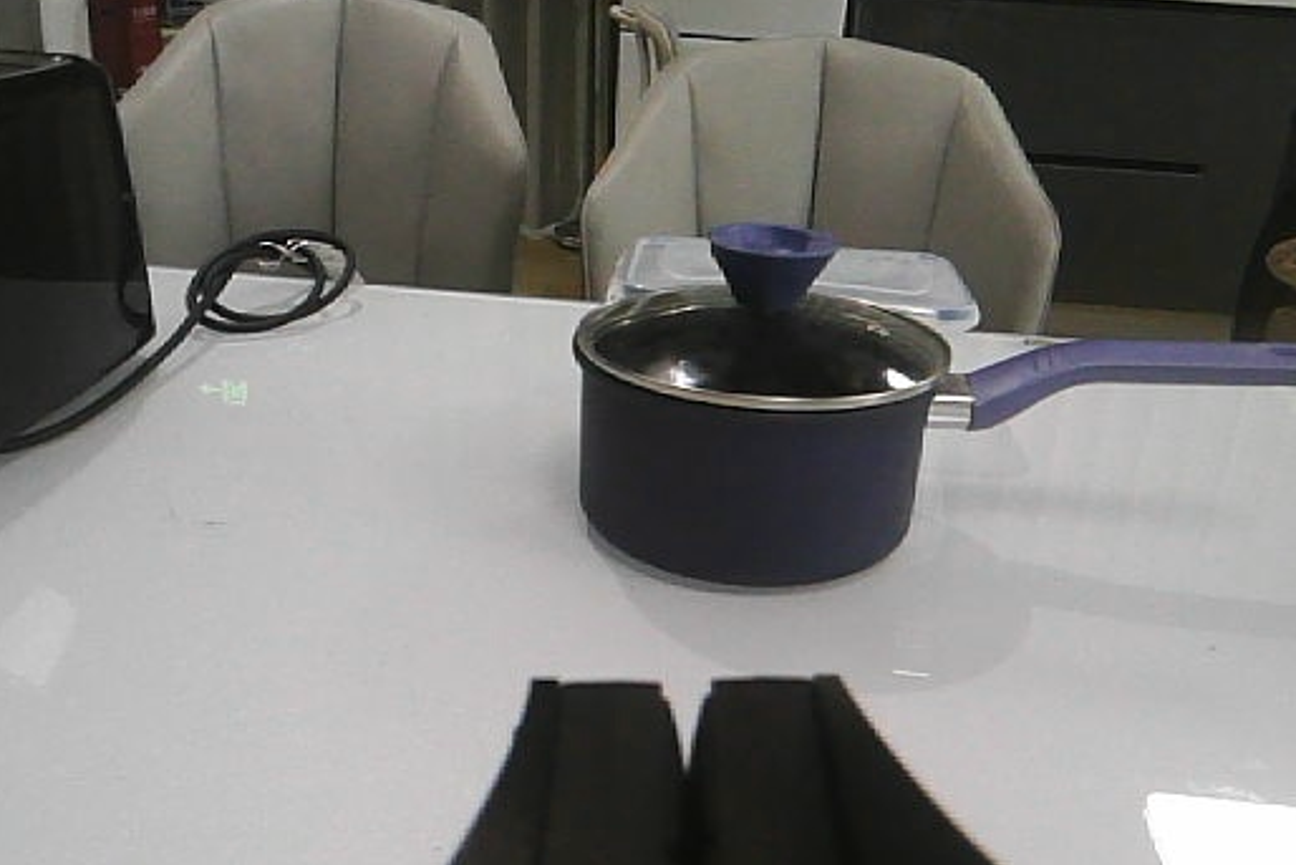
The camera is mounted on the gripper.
Prompt: Which vertical edge of the picture, right or left, is nearest to the long handle @ <1004, 389>?
Response: right

Prompt: Which of the image's two halves, left or right, should you print if you want the long handle @ <1004, 389> out of the print?
Response: left

